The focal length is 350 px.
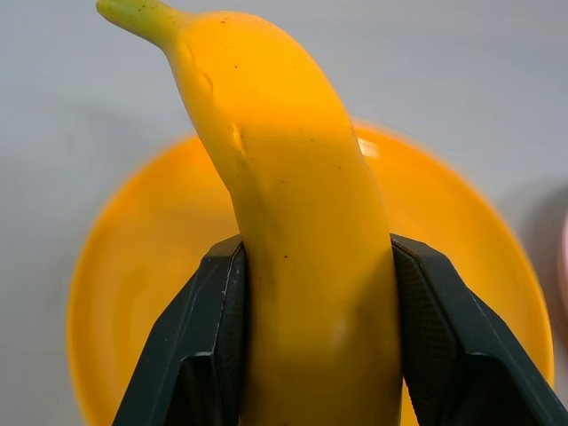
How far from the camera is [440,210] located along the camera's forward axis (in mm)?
191

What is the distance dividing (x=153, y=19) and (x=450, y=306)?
0.336 ft

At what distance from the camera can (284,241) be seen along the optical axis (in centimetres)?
7.7

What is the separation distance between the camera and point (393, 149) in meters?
0.209

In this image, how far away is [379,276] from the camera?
0.261ft

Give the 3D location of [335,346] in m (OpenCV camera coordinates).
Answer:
(0.010, 0.027, 0.072)

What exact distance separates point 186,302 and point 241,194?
0.028 meters

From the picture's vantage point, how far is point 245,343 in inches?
3.09

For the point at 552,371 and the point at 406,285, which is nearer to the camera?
the point at 406,285

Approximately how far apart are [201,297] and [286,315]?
1.8 centimetres

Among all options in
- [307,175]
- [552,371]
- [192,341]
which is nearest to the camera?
[192,341]

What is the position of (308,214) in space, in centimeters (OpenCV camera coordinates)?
(0.5, 0.0, 7.8)

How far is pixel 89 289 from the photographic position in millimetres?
139

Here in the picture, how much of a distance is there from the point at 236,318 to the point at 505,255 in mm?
152

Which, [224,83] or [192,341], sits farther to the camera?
[224,83]

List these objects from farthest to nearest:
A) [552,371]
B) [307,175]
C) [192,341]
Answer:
[552,371], [307,175], [192,341]

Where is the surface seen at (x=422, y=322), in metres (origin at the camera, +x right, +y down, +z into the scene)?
(0.027, 0.021, 0.069)

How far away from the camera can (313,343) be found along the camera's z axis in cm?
7.2

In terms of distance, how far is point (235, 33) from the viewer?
92mm

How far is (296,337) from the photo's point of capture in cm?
7.3

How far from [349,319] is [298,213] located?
25 mm
